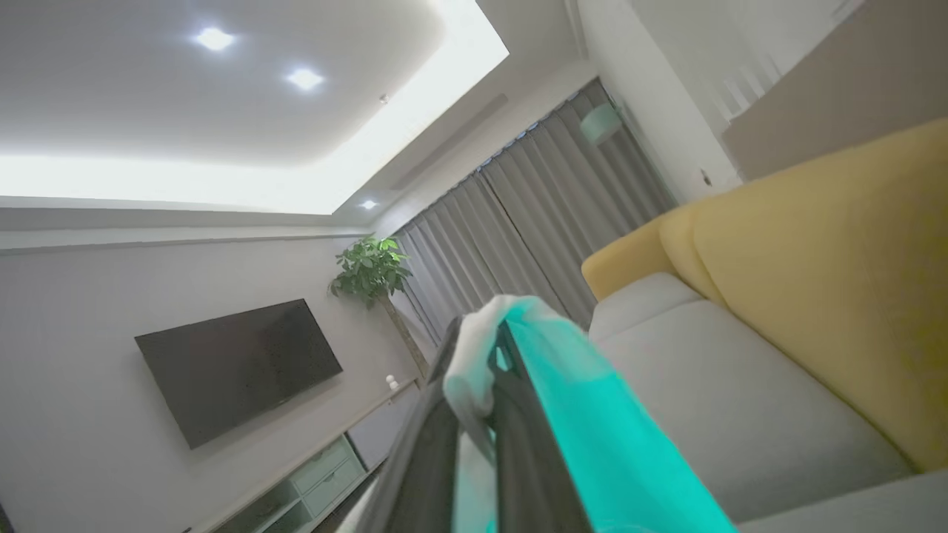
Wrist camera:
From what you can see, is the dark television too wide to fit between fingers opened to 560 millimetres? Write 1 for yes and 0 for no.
1
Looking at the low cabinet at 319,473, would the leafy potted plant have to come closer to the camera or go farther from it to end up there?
closer
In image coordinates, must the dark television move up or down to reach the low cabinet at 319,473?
down
